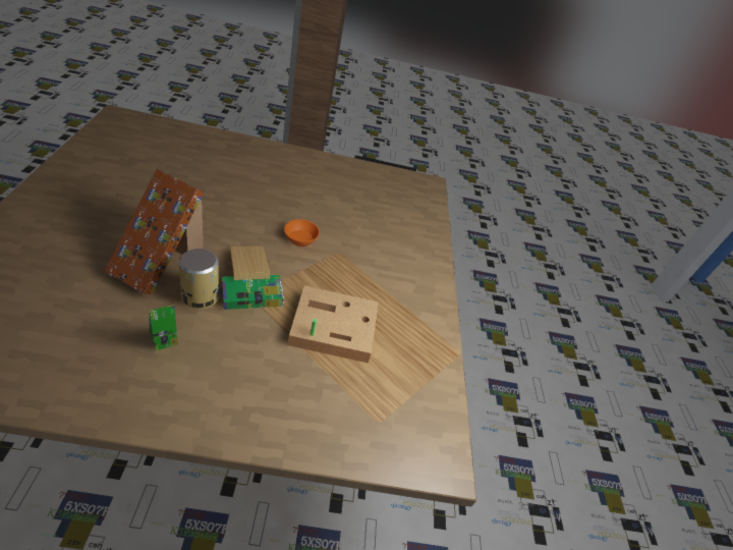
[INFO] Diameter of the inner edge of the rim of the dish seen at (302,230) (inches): 3
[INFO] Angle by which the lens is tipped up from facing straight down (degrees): 48
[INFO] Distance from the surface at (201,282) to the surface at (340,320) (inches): 11
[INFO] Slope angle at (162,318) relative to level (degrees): 90
